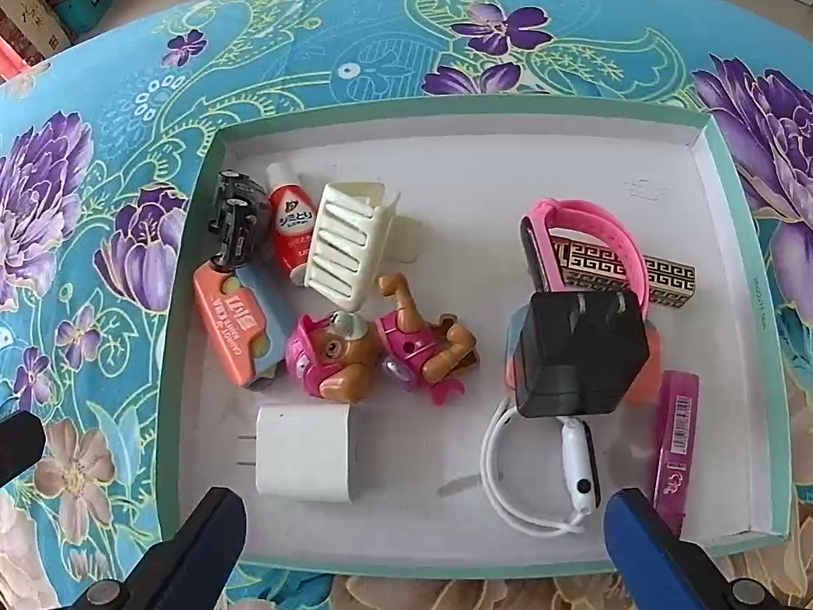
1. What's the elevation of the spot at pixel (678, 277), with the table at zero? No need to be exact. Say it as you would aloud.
two centimetres
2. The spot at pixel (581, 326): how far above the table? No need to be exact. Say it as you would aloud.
seven centimetres
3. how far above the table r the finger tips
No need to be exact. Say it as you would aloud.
eight centimetres
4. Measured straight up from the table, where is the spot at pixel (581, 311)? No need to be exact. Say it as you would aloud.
seven centimetres
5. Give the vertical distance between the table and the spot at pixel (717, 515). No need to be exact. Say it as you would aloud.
zero centimetres
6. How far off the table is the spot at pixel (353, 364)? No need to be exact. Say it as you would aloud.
three centimetres
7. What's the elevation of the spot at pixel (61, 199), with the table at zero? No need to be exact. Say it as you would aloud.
zero centimetres
